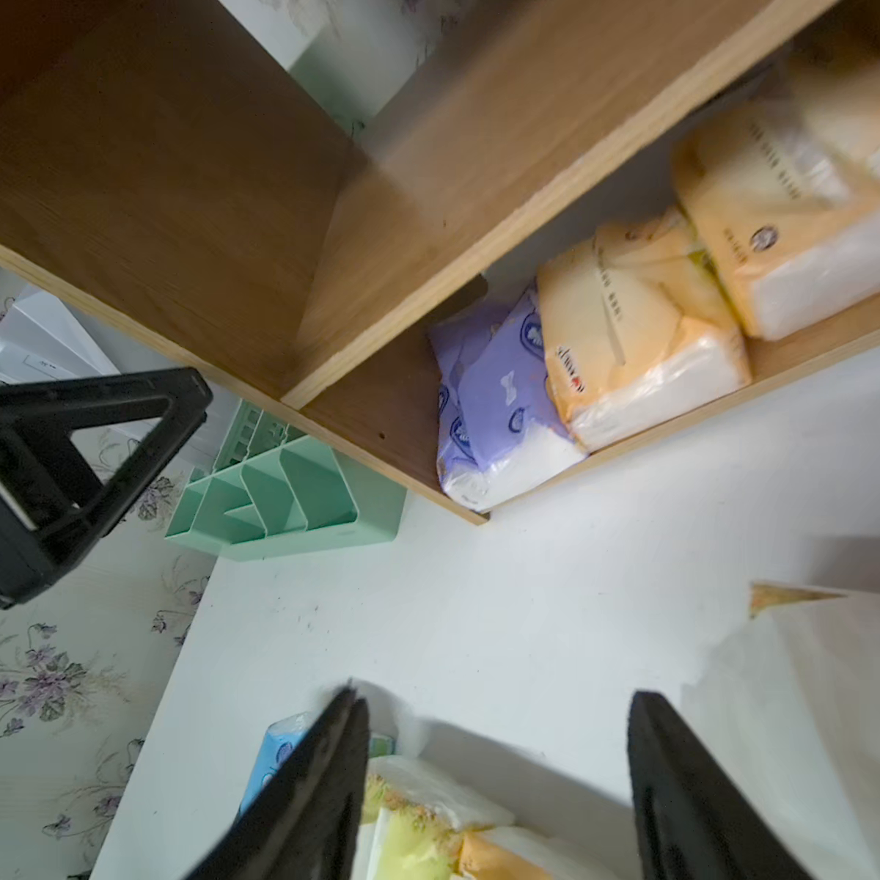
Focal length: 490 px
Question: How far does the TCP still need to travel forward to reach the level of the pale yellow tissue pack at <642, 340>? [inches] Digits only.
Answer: 6.9

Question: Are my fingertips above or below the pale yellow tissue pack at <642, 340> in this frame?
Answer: Below.

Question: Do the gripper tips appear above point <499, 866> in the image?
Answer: Yep.

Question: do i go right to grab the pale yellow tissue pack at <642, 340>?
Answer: Yep.

